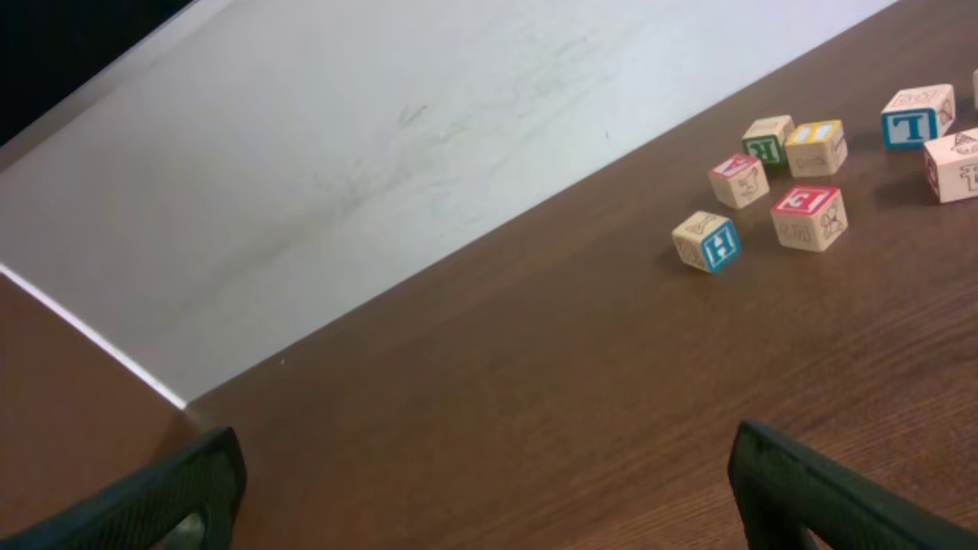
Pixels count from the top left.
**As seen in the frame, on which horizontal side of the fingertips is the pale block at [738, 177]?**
right

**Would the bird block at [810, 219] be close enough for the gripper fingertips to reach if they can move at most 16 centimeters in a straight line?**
no

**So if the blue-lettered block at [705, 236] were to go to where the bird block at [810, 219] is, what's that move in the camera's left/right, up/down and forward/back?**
right: 5.1 centimeters, up: 0.8 centimeters, back: 3.6 centimeters

